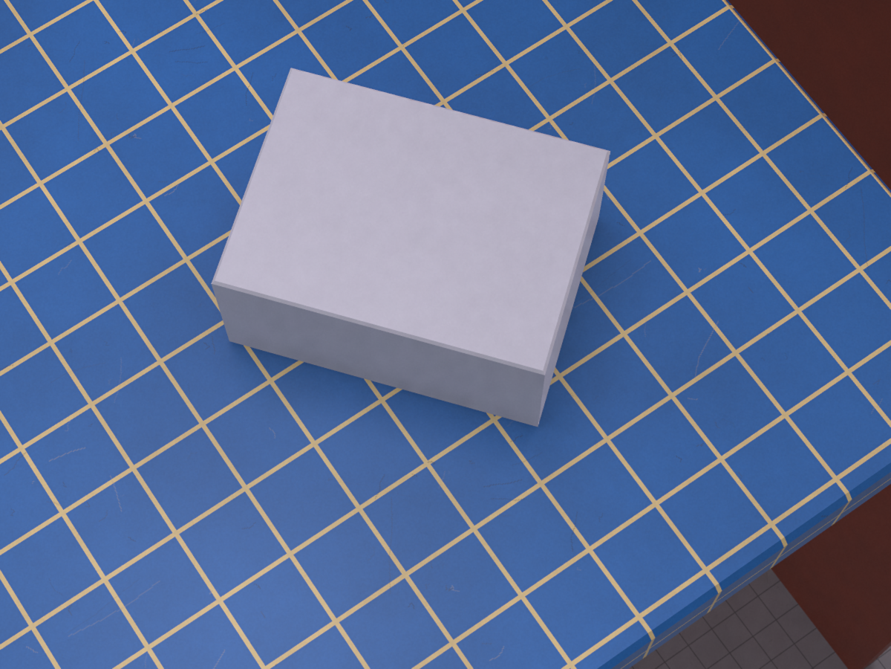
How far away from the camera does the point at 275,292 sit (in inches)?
19.70

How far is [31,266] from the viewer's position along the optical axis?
21.76 inches

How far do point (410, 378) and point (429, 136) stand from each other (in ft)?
0.23

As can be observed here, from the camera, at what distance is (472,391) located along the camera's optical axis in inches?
20.52

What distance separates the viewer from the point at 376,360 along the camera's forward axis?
0.52 m

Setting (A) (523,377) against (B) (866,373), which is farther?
(B) (866,373)

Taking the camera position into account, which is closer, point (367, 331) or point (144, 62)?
point (367, 331)

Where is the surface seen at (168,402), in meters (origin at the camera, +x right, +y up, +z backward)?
(-0.081, -0.020, -0.537)

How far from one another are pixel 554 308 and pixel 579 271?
3.4cm

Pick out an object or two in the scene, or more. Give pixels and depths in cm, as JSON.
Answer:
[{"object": "box", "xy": [411, 245], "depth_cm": 50.5}]

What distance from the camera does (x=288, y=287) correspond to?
50.1 centimetres

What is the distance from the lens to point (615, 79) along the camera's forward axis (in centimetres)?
57.5

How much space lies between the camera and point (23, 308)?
548 millimetres

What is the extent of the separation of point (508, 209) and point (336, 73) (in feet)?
0.32

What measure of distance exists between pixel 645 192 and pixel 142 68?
161mm

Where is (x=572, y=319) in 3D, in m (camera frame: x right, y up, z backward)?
(0.038, 0.004, -0.546)

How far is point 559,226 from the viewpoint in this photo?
1.664 ft

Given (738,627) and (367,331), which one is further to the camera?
(738,627)
